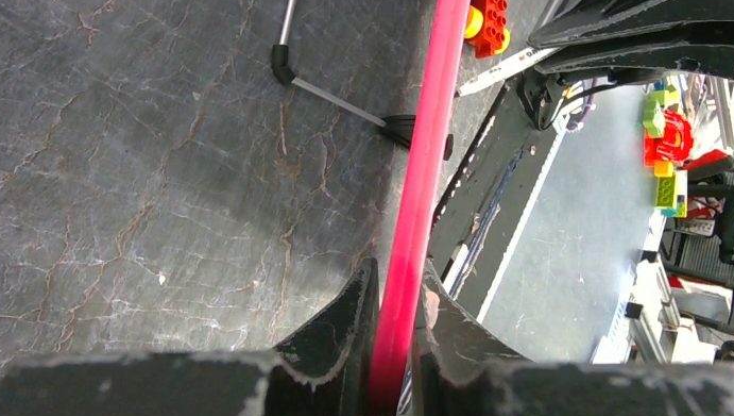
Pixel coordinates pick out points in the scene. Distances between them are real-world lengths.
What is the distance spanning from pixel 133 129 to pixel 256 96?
77mm

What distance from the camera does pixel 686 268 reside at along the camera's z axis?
12.719 ft

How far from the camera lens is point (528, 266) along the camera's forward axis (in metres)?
0.536

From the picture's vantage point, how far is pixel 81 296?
0.240m

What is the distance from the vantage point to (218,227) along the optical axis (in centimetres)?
28.6

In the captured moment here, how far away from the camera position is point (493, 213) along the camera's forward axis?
0.478 metres

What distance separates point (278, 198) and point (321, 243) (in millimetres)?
48

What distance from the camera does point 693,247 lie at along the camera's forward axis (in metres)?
3.854

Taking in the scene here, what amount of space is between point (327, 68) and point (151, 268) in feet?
0.584

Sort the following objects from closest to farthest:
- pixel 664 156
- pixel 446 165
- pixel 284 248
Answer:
pixel 284 248 → pixel 446 165 → pixel 664 156

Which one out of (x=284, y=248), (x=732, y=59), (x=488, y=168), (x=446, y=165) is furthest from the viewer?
(x=488, y=168)

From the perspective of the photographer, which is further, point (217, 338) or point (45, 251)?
point (217, 338)

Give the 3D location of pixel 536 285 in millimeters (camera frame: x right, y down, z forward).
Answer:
(209, 95, 551)

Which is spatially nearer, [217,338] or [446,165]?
[217,338]

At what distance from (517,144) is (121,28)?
397 mm

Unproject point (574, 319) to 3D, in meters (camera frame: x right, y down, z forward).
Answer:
(0.292, 0.157, 0.627)

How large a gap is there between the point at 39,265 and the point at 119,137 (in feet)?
0.237

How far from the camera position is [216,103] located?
0.282 m

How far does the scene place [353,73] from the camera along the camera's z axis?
350 mm

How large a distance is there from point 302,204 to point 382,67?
0.133m

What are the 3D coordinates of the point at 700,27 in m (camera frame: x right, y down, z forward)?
(0.164, -0.089, 0.214)

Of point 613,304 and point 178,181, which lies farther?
point 613,304

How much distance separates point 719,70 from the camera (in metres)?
0.214
